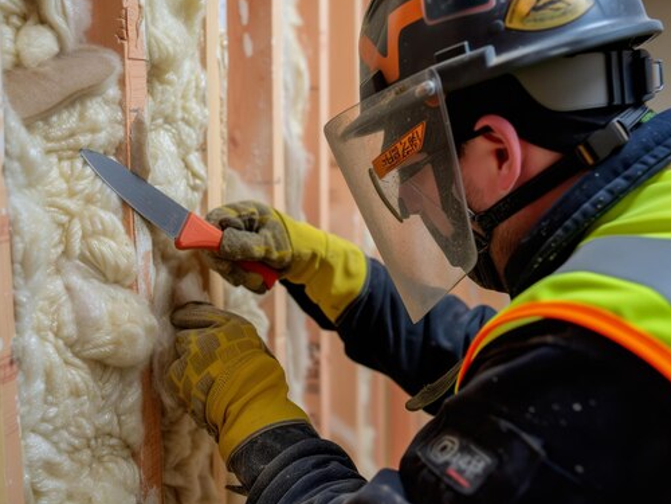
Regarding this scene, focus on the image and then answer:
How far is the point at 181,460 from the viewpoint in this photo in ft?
3.60

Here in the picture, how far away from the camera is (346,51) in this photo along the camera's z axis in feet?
6.11

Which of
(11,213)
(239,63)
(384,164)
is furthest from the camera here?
(239,63)

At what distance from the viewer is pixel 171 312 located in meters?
1.08

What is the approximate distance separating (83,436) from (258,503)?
259mm

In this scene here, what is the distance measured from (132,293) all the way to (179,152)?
0.86 feet

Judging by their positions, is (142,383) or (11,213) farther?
(142,383)

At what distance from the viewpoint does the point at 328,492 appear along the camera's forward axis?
31.7 inches

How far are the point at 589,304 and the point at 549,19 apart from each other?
0.37 meters

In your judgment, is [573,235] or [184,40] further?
[184,40]

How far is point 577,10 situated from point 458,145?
21 centimetres

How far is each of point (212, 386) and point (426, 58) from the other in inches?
21.2

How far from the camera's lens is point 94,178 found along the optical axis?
3.02 ft

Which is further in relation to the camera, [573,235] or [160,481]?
[160,481]

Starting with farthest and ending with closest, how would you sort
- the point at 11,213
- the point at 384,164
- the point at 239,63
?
the point at 239,63, the point at 384,164, the point at 11,213

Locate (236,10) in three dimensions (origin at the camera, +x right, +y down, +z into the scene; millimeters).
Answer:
(-197, -483, 1357)

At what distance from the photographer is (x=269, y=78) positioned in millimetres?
1350

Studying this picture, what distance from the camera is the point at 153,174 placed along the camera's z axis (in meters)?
1.03

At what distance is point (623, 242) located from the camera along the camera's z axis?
2.24ft

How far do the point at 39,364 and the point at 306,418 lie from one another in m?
0.37

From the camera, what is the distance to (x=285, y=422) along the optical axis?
3.09 feet

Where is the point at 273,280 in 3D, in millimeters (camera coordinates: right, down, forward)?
(-111, 50, 1209)

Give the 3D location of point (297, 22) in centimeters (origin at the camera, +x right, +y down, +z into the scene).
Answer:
(-9, -56, 165)
